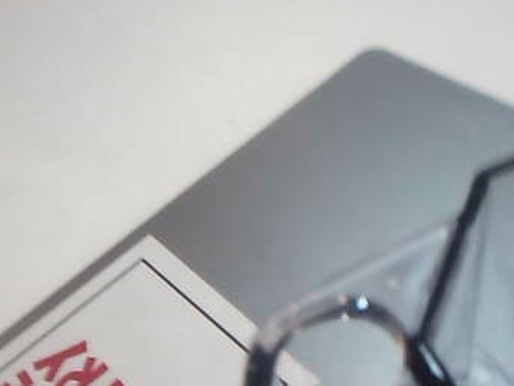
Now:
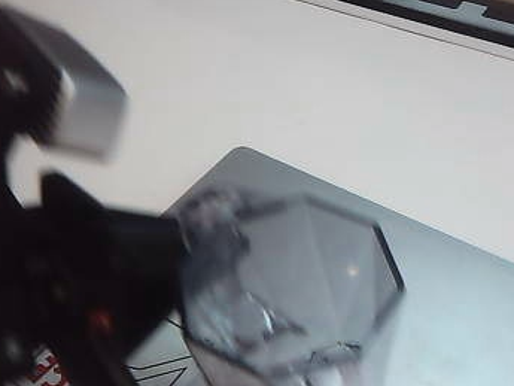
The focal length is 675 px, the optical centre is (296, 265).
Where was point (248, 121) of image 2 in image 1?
[389, 18]
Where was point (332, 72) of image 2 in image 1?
out of view
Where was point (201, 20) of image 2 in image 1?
out of view
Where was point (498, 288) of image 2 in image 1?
out of view
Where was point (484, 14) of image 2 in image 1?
out of view
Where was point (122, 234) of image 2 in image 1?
moved
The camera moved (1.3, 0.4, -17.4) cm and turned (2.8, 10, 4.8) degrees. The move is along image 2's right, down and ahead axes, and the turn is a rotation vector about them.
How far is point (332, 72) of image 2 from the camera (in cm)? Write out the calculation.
Match in image 1: out of view, so can't triangulate
Estimated depth ≈ 55.4 cm
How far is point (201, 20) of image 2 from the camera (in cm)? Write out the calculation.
Match in image 1: out of view, so can't triangulate
Estimated depth ≈ 61.7 cm
